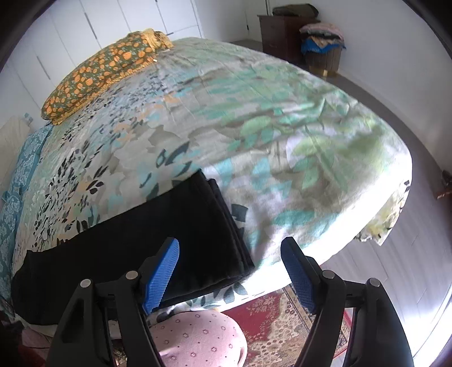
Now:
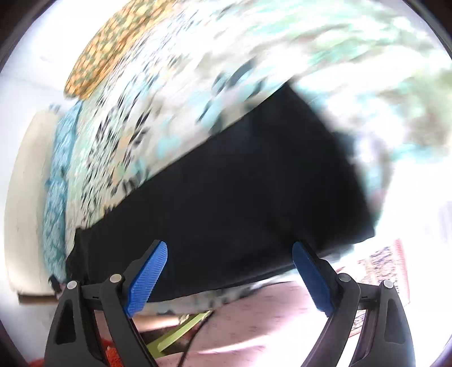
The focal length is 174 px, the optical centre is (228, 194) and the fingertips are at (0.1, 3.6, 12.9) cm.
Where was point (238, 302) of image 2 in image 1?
[158, 324]
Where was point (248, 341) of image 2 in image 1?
[163, 351]
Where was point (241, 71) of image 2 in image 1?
[177, 152]
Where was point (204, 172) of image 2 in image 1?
[138, 228]
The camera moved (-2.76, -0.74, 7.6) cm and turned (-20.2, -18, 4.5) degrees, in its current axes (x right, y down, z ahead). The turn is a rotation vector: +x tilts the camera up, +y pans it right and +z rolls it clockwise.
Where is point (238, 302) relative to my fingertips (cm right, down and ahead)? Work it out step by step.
In image 1: (158, 324)
Lens distortion: too large to triangulate
Estimated depth ≈ 15.2 cm
Right of the camera ≈ 1.0 cm
Down from the camera ≈ 11.0 cm
Offset = (right, down, depth) − fingertips = (1.0, 11.0, 15.2) − (0.1, 3.6, 12.9) = (0.9, 7.4, 2.3) cm
Between the fingers? no
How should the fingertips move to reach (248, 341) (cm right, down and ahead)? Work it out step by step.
In image 1: (163, 351)
Lens distortion: too large to triangulate
Estimated depth ≈ 11.3 cm
Right of the camera ≈ 1.8 cm
Down from the camera ≈ 13.2 cm
Offset = (right, down, depth) − fingertips = (1.8, 13.2, 11.3) − (0.1, 3.6, 12.9) = (1.7, 9.6, -1.6) cm
Between the fingers? no
